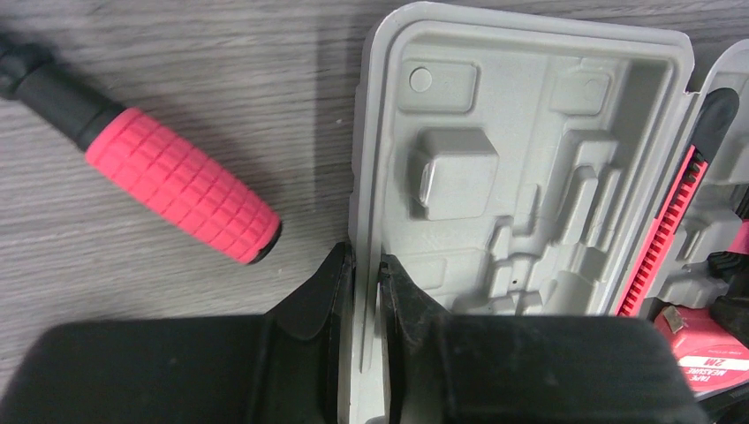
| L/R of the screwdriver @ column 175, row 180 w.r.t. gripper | left |
